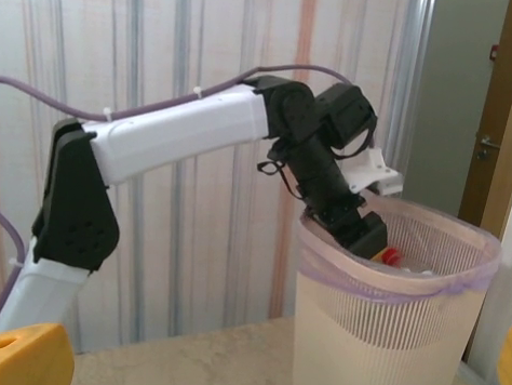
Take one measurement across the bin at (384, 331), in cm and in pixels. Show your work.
Real size ≈ 23.8 cm
Edges: (296, 294), (459, 358)
Size in the image = √((459 - 296)² + (358 - 294)²) = 175 px
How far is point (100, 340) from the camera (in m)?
0.818
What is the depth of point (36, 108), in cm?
65.2
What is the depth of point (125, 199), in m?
0.752
